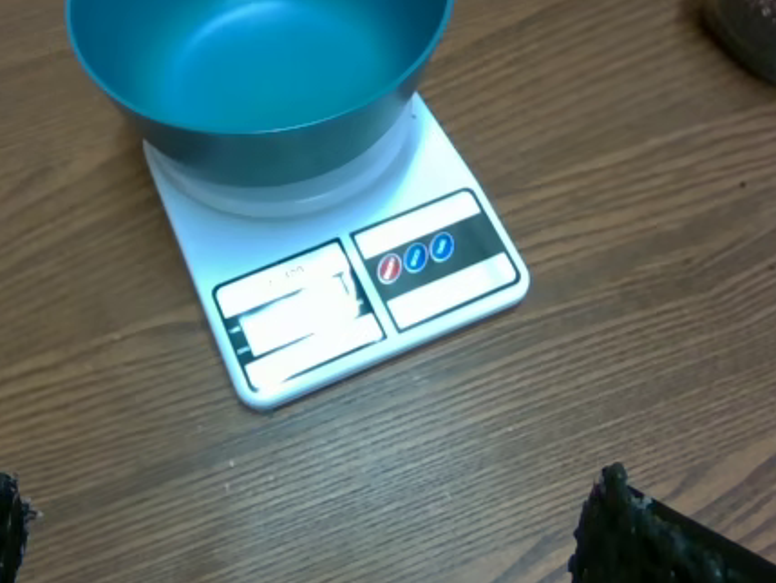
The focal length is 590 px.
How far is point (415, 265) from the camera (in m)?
0.287
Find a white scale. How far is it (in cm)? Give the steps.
Pixel: (355, 261)
Edges: (194, 284), (466, 166)
Span in pixels = √((466 - 194)² + (284 - 166)²) = 296 px
True span ≈ 15.1 cm
Distance = focal length · true span / span in pixels = 590 · 15.1 / 296 = 30.1 cm
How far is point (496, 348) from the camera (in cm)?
28.7
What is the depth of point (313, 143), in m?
0.233
